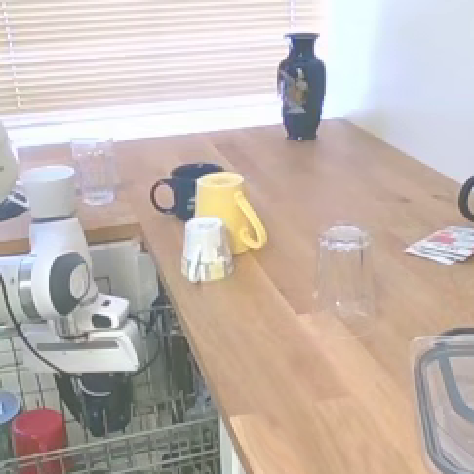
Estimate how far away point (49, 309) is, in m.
1.053
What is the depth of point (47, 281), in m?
1.038
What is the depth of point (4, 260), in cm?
107.3
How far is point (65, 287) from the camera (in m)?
1.048
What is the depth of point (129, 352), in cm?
116.6
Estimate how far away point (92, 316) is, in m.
1.148
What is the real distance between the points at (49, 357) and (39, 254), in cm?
22.4
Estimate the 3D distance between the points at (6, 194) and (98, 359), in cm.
37.4
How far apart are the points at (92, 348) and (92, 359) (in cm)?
2.0
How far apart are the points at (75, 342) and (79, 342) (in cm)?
0.7
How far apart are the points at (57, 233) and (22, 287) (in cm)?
10.5
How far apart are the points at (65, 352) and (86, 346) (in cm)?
3.9
